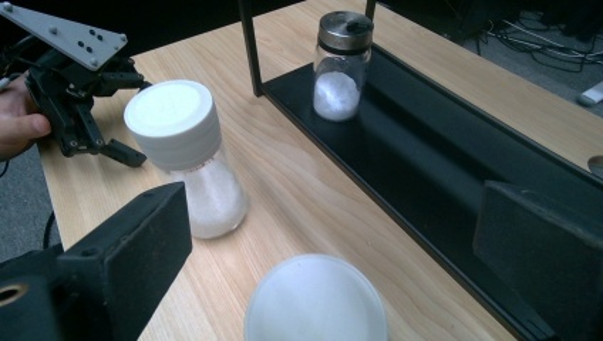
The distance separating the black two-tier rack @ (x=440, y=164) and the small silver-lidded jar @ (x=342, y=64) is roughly 14 centimetres.
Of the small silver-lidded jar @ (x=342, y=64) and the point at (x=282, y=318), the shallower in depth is the point at (x=282, y=318).
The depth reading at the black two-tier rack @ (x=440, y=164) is 32 centimetres.
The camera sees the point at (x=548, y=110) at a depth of 39 centimetres.
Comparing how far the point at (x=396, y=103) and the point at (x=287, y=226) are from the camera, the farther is the point at (x=396, y=103).
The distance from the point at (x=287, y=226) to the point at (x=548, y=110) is 37 centimetres.
